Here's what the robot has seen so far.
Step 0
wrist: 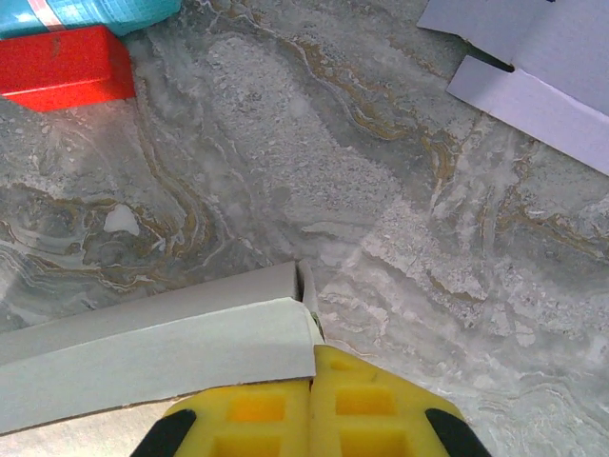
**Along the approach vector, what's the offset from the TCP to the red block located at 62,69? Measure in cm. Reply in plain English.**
Estimated 14.2 cm.

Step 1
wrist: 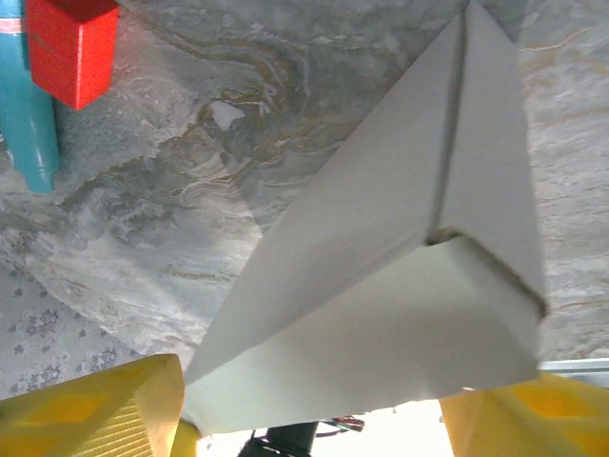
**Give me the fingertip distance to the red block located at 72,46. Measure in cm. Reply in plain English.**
Estimated at 19.7 cm.

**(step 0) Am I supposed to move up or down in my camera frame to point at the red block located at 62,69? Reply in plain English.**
Should be up.

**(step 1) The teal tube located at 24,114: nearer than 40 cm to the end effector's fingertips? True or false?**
true

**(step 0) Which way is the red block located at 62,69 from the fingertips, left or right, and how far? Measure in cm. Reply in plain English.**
I'd say 12.9 cm to the left.

